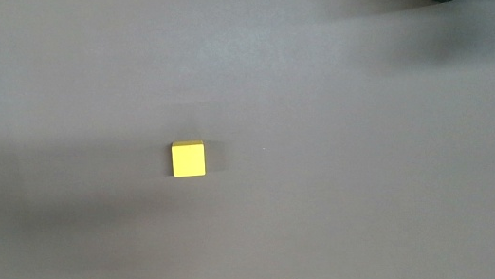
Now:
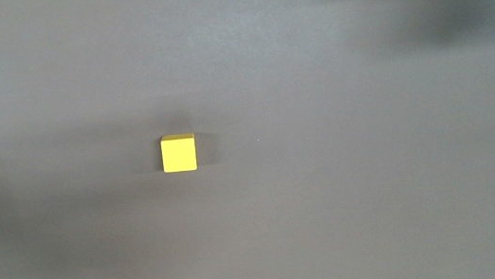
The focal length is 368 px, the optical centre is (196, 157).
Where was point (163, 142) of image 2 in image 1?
[174, 148]
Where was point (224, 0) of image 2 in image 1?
[234, 16]
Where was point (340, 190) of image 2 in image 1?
[342, 199]
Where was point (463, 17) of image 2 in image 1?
[458, 38]
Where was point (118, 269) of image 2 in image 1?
[124, 271]
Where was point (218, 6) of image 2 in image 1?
[229, 21]
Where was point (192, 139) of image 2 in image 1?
[201, 146]
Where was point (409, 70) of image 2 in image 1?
[407, 86]
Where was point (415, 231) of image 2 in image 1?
[413, 240]
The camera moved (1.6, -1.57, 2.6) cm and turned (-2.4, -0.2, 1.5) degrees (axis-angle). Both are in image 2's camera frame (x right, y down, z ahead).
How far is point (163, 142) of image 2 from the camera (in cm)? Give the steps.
In image 1: (174, 148)
Lens distortion: small
Corrected for the turn = (174, 148) rotated by (2.4, 0.2, -1.5) degrees = (175, 133)
Parallax in x = 175 - 163 = 12 px
Pixels from centre = 175 - 196 = -21 px
Depth = (focal length × move right - pixels from centre × move ahead) / parallax = (368 × 1.6 - (-21) × 2.6) / 12 = (588.8 - (-54.6)) / 12 = 643.4 / 12 = 53.6 cm
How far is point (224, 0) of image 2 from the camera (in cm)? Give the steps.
In image 1: (234, 16)
Lens distortion: small
Corrected for the turn = (234, 16) rotated by (2.4, 0.2, -1.5) degrees = (232, -3)
Parallax in x = 232 - 224 = 8 px, too small to triangulate
Depth ≈ 54.3 cm
